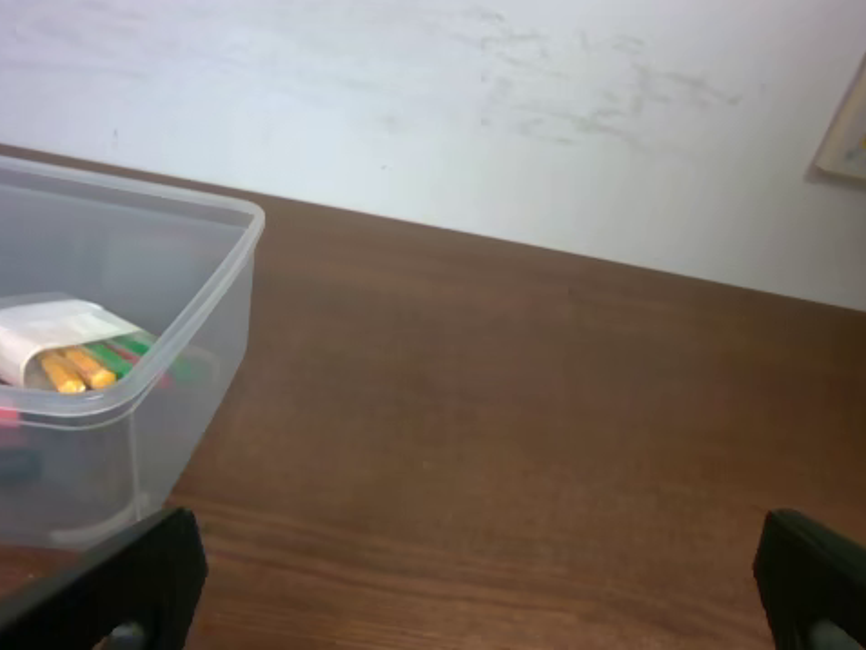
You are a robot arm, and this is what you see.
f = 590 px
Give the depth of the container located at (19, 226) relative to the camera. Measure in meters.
Approximately 0.346m
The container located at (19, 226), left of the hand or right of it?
Left
